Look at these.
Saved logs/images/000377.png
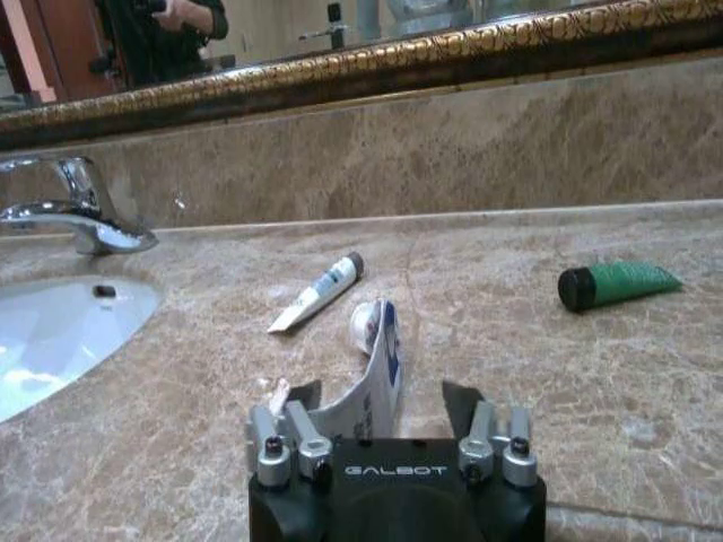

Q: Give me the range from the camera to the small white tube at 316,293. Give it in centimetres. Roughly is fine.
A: 35 cm
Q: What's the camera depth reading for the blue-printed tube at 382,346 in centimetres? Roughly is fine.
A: 22 cm
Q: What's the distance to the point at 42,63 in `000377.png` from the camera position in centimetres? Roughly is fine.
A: 206 cm
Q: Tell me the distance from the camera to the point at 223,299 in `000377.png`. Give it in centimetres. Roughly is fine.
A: 40 cm
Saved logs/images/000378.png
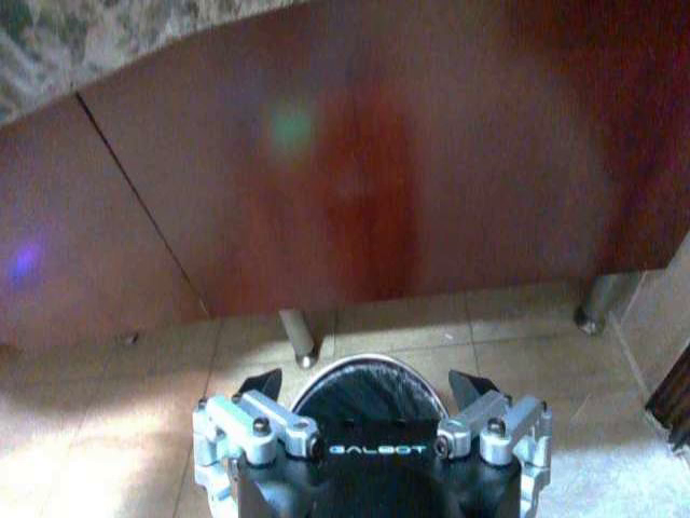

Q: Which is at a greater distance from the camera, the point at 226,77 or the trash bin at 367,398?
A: the trash bin at 367,398
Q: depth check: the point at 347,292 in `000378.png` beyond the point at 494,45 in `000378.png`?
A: yes
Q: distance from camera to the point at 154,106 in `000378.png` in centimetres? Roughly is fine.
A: 42 cm
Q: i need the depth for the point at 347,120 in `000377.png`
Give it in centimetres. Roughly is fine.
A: 52 cm
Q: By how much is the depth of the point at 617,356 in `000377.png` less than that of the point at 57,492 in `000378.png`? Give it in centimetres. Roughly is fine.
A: 51 cm
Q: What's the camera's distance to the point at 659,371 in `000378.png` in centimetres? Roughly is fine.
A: 62 cm
